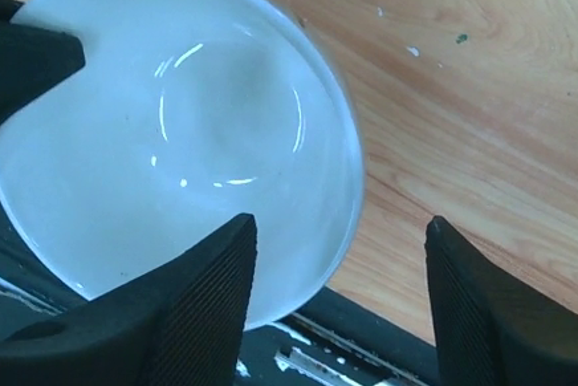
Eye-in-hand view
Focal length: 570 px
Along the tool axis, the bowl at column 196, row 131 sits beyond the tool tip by 6cm.
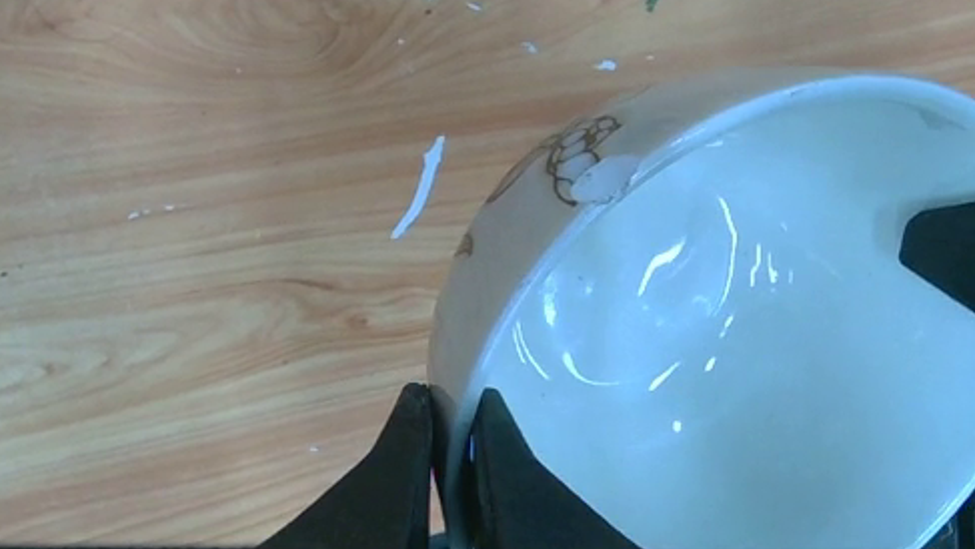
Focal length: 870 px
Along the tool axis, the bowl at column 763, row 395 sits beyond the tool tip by 2cm.
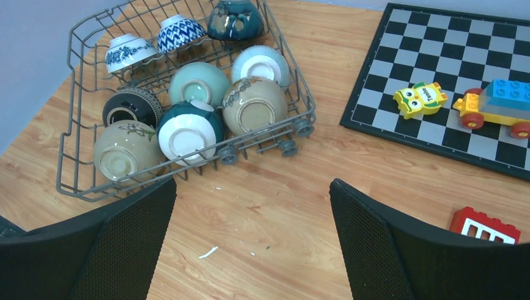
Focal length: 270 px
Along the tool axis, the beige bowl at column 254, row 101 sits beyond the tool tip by 24cm.
